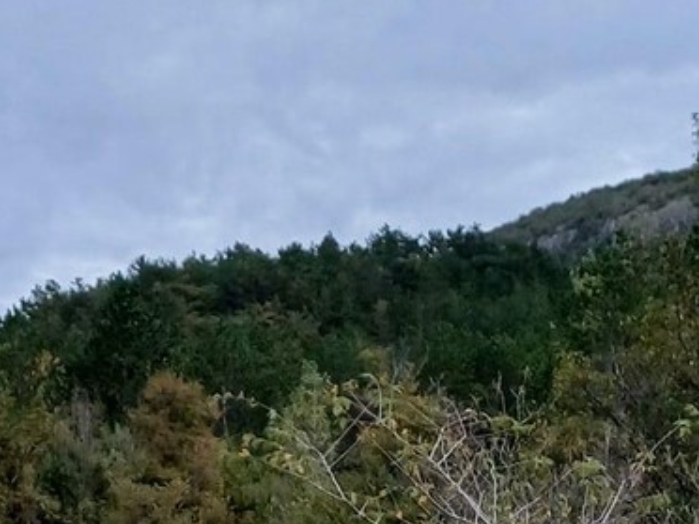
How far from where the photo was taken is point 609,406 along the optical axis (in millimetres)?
15635

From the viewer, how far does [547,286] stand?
57398 mm

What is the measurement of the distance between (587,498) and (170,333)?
32828mm

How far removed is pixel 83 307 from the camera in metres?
54.5

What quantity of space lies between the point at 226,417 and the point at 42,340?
5736mm

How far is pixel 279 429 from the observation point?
19.4 ft

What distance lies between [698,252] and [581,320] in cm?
916

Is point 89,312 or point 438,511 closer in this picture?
point 438,511

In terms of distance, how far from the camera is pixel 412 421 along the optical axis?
684cm

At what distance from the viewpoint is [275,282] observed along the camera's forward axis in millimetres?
69099

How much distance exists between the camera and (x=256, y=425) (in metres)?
35.8

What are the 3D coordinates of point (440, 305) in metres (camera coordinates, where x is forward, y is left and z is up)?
(61.52, -4.18, -2.06)

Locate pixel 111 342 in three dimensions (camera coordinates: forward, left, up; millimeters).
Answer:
(34241, 6250, -2125)

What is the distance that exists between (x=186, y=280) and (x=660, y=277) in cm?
5523

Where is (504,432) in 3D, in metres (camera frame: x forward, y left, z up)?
(6.02, -0.70, -0.78)

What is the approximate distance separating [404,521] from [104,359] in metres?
29.0

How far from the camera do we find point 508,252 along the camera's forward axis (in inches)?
2868

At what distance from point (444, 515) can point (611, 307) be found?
17580 mm

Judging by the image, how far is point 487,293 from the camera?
6364 cm
